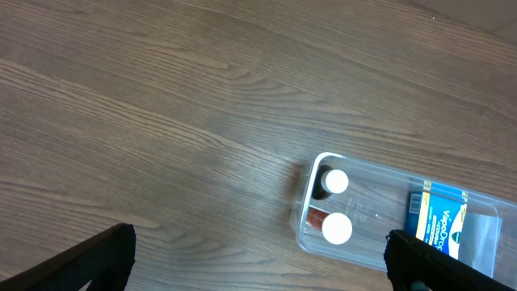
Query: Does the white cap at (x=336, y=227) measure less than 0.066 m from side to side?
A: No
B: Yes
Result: B
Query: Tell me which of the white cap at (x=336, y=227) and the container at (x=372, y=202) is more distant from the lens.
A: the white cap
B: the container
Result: B
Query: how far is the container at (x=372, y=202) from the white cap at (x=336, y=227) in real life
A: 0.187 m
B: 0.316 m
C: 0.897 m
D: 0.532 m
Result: A
